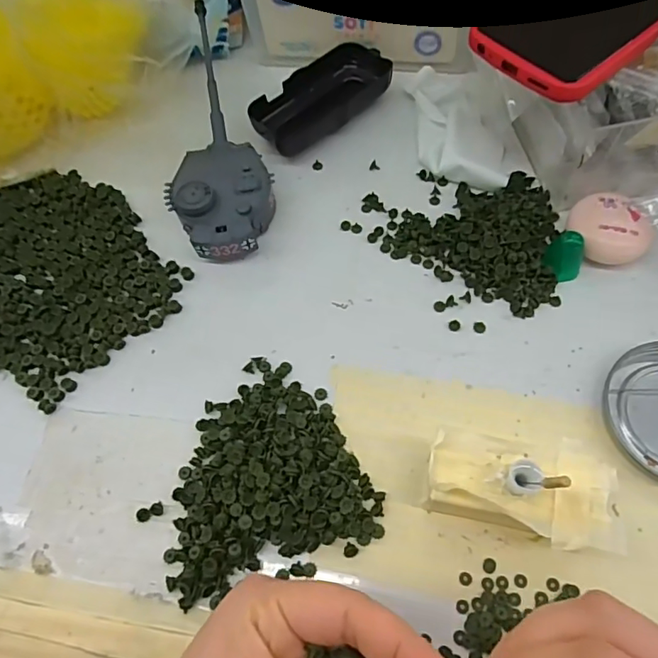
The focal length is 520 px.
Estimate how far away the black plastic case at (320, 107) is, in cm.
38.8
